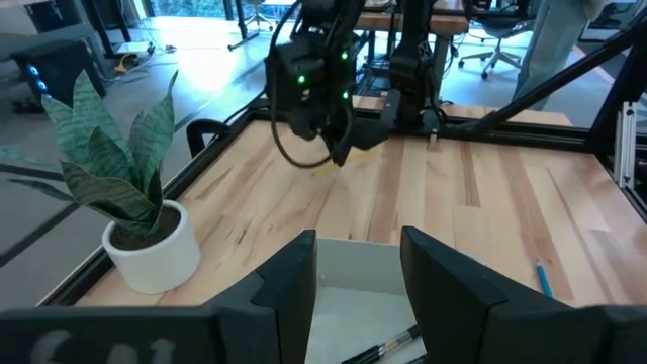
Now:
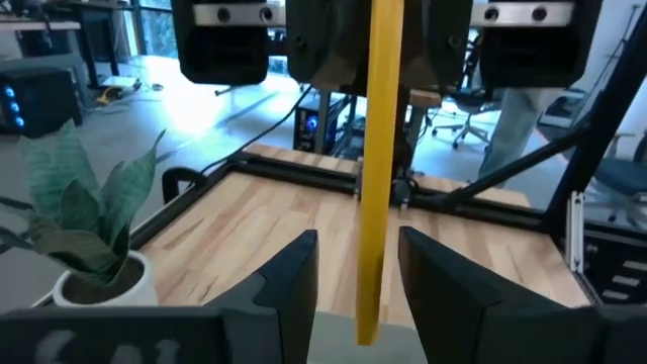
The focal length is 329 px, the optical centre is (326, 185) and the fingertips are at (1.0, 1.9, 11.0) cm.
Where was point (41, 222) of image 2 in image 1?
[74, 171]
